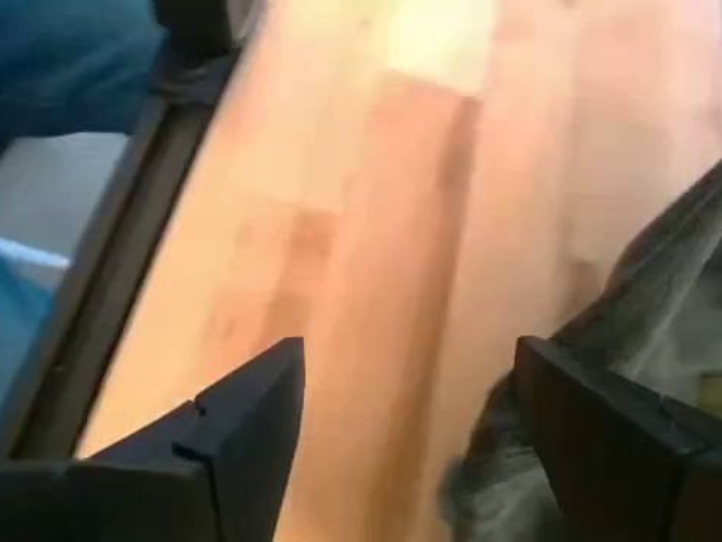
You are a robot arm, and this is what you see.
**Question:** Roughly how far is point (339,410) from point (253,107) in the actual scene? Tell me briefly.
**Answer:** Straight line: 109 mm.

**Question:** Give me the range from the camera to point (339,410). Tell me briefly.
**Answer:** About 148 mm from the camera.

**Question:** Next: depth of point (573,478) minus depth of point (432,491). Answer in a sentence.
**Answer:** My estimate is -64 mm.

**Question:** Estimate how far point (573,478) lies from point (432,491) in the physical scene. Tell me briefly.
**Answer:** Roughly 72 mm.

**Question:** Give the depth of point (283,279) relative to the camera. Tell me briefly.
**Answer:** Approximately 157 mm.

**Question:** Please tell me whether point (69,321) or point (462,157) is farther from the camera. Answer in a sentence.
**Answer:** My answer is point (462,157).

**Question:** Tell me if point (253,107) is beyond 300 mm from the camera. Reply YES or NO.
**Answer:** NO

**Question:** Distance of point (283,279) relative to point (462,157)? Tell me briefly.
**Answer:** Somewhere around 84 mm.

